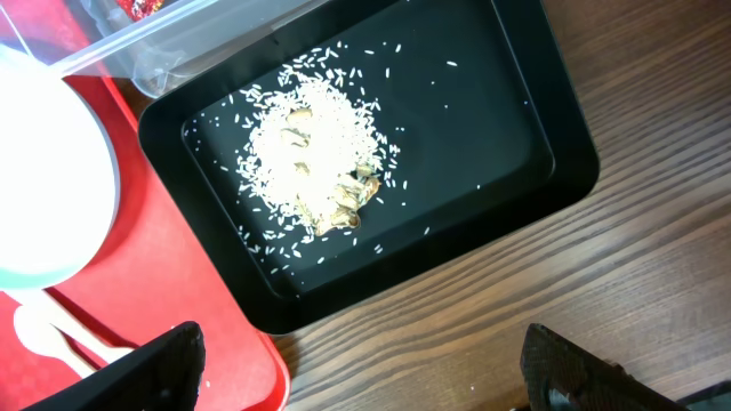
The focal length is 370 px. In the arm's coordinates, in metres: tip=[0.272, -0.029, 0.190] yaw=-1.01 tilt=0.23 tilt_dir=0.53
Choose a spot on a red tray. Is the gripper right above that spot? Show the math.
Red tray: pixel (149, 285)
Going straight down, the gripper lands at: (361, 200)
Offset right in the picture: about -0.177 m
Offset up in the picture: about -0.075 m
Picture right, in the arm's axes = (cos(yaw), sin(yaw)) = (cos(-1.01), sin(-1.01)) = (0.532, -0.847)
Picture up, in the arm's axes = (-sin(yaw), cos(yaw)) = (0.847, 0.532)
Move = offset right * picture right + offset up * picture up = -0.177 * (0.532, -0.847) + (-0.075) * (0.847, 0.532) = (-0.158, 0.110) m
Goal = tip + move = (0.272, -0.029) + (-0.158, 0.110) = (0.114, 0.081) m
Length of the move = sqrt((-0.158)^2 + 0.110^2) = 0.193 m
Lined up (within 0.02 m)? 0.193 >= 0.02, so no
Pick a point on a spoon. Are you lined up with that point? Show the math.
Spoon: pixel (41, 338)
Going straight down, the gripper lands at: (361, 200)
Offset right in the picture: about -0.276 m
Offset up in the picture: about -0.124 m
Picture right, in the arm's axes = (cos(yaw), sin(yaw)) = (cos(-1.01), sin(-1.01)) = (0.532, -0.847)
Picture up, in the arm's axes = (-sin(yaw), cos(yaw)) = (0.847, 0.532)
Move = offset right * picture right + offset up * picture up = -0.276 * (0.532, -0.847) + (-0.124) * (0.847, 0.532) = (-0.252, 0.168) m
Goal = tip + move = (0.272, -0.029) + (-0.252, 0.168) = (0.020, 0.139) m
Length of the move = sqrt((-0.252)^2 + 0.168^2) = 0.303 m
Lined up (within 0.02 m)? 0.303 >= 0.02, so no
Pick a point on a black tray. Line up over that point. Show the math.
Black tray: pixel (498, 161)
Going straight down, the gripper lands at: (361, 200)
Offset right in the picture: about 0.104 m
Offset up in the picture: about 0.029 m
Picture right, in the arm's axes = (cos(yaw), sin(yaw)) = (cos(-1.01), sin(-1.01)) = (0.532, -0.847)
Picture up, in the arm's axes = (-sin(yaw), cos(yaw)) = (0.847, 0.532)
Move = offset right * picture right + offset up * picture up = 0.104 * (0.532, -0.847) + 0.029 * (0.847, 0.532) = (0.080, -0.073) m
Goal = tip + move = (0.272, -0.029) + (0.080, -0.073) = (0.352, -0.102) m
Length of the move = sqrt(0.080^2 + (-0.073)^2) = 0.108 m
Lined up before the move (within 0.02 m)? 0.108 >= 0.02, so no
